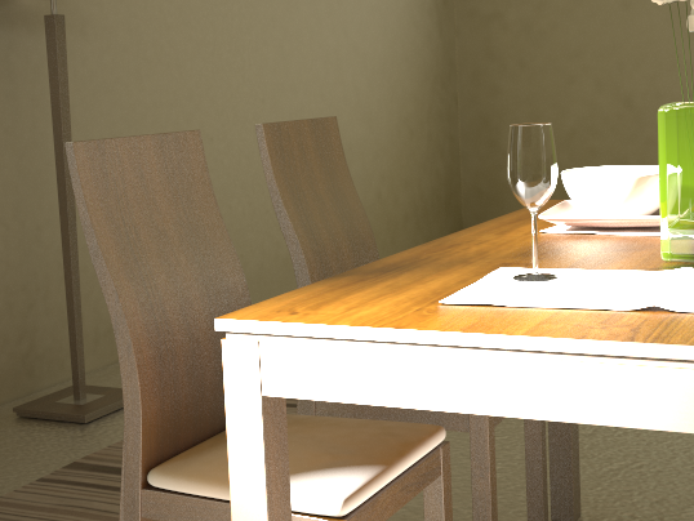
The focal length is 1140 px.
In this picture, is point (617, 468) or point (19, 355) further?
point (19, 355)

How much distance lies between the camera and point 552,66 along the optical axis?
24.4ft

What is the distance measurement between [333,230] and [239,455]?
1.05 metres

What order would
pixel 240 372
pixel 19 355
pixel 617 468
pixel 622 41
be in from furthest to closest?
pixel 622 41, pixel 19 355, pixel 617 468, pixel 240 372

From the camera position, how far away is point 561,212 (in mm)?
2291

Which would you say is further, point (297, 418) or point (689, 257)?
point (297, 418)

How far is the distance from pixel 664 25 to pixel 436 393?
6.17 meters

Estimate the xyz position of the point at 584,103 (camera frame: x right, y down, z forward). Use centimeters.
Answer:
(156, -103, 738)

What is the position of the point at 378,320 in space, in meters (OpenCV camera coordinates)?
(0.04, 0.08, 1.49)

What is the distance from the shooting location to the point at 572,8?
732cm

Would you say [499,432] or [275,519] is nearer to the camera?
[275,519]

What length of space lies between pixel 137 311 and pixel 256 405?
47 cm

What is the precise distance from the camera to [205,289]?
2.12m

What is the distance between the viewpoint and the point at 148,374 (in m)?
1.95

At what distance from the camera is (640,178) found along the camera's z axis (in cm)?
211

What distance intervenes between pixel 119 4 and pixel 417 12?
2.90 metres

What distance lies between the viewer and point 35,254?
434 cm

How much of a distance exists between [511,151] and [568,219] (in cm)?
52

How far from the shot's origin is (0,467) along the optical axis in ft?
11.6

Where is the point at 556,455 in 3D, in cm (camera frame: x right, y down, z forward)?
(51, 48, 281)

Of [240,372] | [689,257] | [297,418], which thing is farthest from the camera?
[297,418]

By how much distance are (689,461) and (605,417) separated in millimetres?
2017

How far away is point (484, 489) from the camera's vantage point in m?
2.31
